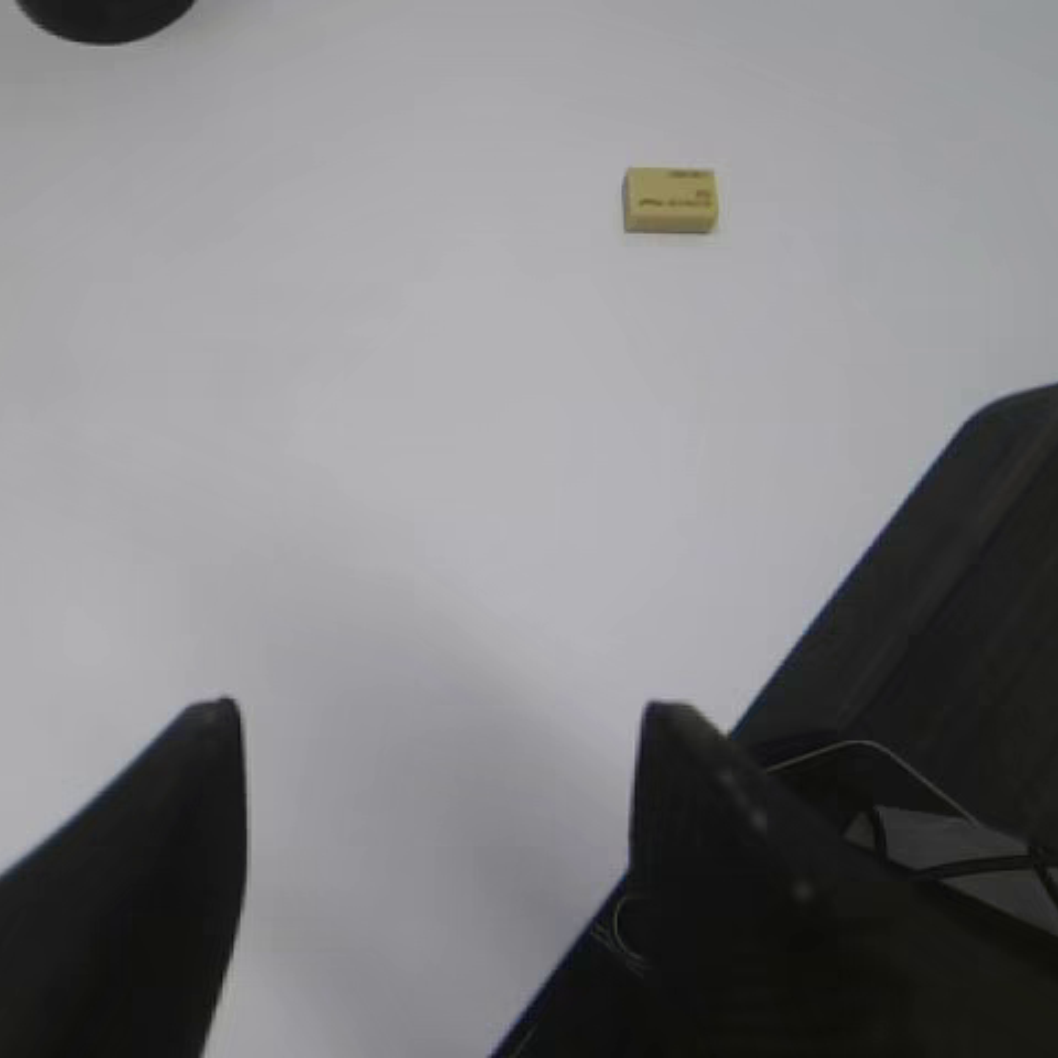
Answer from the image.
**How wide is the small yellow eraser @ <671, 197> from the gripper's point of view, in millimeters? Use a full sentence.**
The span of the small yellow eraser @ <671, 197> from edge to edge is 33 mm.

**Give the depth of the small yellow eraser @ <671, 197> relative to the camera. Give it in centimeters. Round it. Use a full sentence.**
The camera is separated from the small yellow eraser @ <671, 197> by 38 cm.

